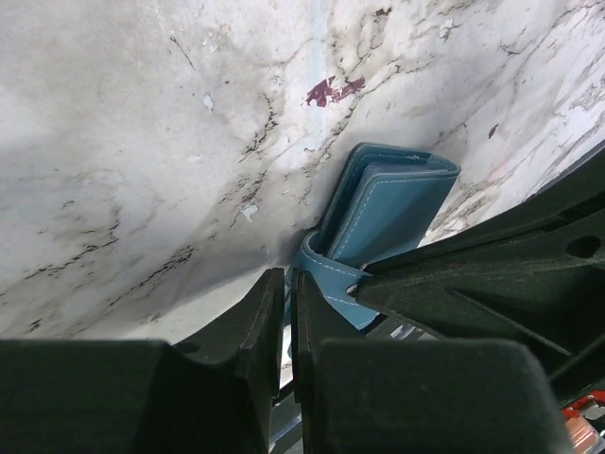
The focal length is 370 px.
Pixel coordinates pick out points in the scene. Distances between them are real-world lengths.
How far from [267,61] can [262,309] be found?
0.067 m

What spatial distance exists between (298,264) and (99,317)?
7.8 centimetres

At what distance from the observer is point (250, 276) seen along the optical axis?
0.156 metres

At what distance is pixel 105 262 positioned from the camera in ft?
0.351

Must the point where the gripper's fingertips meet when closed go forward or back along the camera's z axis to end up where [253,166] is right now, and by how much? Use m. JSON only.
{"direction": "back", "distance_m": 0.028}

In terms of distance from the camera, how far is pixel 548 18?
0.605 feet

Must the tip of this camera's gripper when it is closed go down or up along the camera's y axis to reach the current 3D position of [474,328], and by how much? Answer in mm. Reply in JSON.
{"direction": "down", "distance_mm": 22}

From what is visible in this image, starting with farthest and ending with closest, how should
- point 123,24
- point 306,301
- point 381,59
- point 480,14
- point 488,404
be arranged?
point 480,14
point 381,59
point 306,301
point 123,24
point 488,404

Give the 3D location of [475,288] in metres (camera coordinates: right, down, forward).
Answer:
(0.066, 0.022, 0.143)

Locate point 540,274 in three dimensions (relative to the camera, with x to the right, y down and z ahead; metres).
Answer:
(0.085, 0.016, 0.133)

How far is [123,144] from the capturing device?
9.0 centimetres

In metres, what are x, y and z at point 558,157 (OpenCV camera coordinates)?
(0.252, -0.074, 0.366)

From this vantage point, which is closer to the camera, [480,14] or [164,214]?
[164,214]

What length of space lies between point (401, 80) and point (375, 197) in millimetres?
46

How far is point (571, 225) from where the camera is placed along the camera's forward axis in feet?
0.407

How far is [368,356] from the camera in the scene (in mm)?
33

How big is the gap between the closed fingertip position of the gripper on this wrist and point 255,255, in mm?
16

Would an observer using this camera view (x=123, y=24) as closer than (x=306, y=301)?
Yes

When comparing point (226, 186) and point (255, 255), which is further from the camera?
point (255, 255)

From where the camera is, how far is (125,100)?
0.276 ft

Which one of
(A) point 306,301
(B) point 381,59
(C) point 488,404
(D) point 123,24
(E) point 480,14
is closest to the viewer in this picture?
(C) point 488,404

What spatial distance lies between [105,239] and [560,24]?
0.242 meters

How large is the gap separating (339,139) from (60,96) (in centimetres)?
9.0

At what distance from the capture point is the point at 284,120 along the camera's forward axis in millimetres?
117

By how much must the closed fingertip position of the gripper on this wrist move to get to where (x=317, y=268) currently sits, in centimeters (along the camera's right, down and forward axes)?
(1.2, -0.4, 0.6)

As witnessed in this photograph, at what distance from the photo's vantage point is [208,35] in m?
0.087

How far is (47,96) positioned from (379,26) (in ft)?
0.315
